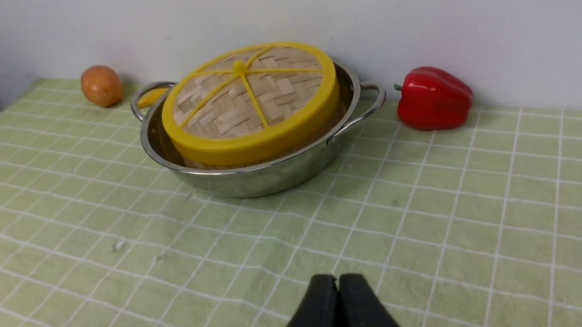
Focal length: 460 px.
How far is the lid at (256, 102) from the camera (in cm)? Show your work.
True size ≈ 21.1 cm
Edge pixels: (168, 134), (335, 74)
Apparent size = sqrt((335 - 168)^2 + (134 - 74)^2) = 177 px
Distance from the camera = focal length * true size / apparent size = 460 * 21.1 / 177 = 54.8 cm
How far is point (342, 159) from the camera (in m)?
0.581
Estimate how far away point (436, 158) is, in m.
0.551
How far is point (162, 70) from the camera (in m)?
0.792
